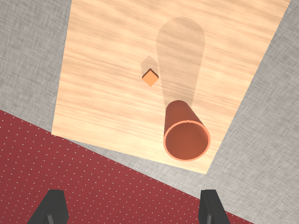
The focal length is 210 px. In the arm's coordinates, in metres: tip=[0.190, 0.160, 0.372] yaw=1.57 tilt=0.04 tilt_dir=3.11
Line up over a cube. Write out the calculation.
Cube: at (150, 77)
Where the gripper would land: (146, 76)
Offset right in the image ≈ 0.007 m
Offset up in the image ≈ -0.003 m
Image right, in the arm's axes = (cos(yaw), sin(yaw)) = (cos(1.57), sin(1.57)) = (0.001, 1.000)
Image up, in the arm's axes = (-sin(yaw), cos(yaw)) = (-1.000, 0.001)
Move = offset right · image right + offset up · image up = 0.007 · (0.001, 1.000) + (-0.003) · (-1.000, 0.001) = (0.003, 0.007) m
Goal = tip + move = (0.190, 0.160) + (0.003, 0.007) = (0.193, 0.167) m
Distance to move = √(0.003² + 0.007²) = 0.008 m
Lined up already (within 0.02 m)? 0.008 < 0.02, so yes
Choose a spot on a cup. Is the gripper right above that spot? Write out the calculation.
Cup: at (184, 135)
Where the gripper would land: (146, 76)
Offset right in the image ≈ 0.066 m
Offset up in the image ≈ -0.100 m
Image right, in the arm's axes = (cos(yaw), sin(yaw)) = (cos(1.57), sin(1.57)) = (0.001, 1.000)
Image up, in the arm's axes = (-sin(yaw), cos(yaw)) = (-1.000, 0.001)
Move = offset right · image right + offset up · image up = 0.066 · (0.001, 1.000) + (-0.100) · (-1.000, 0.001) = (0.100, 0.066) m
Goal = tip + move = (0.190, 0.160) + (0.100, 0.066) = (0.290, 0.226) m
Distance to move = √(0.100² + 0.066²) = 0.120 m
Lined up (within 0.02 m)? 0.120 ≥ 0.02, so no
